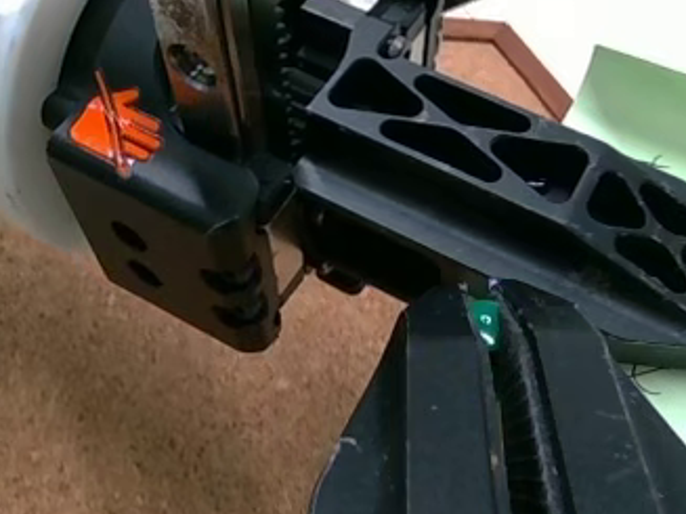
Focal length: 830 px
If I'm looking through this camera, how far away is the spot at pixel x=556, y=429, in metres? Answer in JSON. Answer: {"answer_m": 0.067}
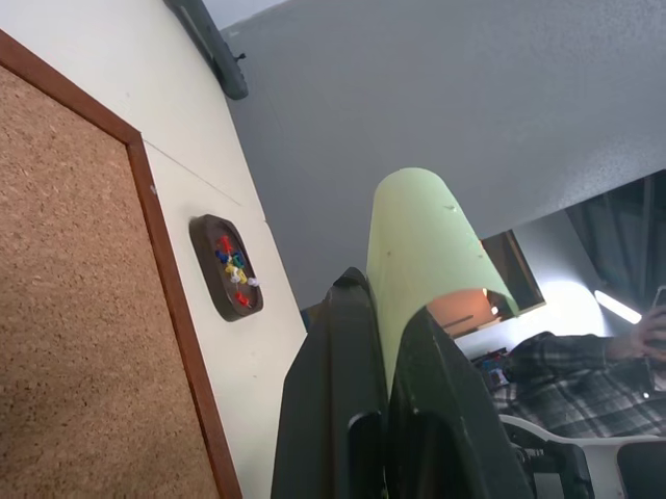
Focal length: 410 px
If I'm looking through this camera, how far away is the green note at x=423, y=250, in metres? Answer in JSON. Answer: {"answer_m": 0.077}
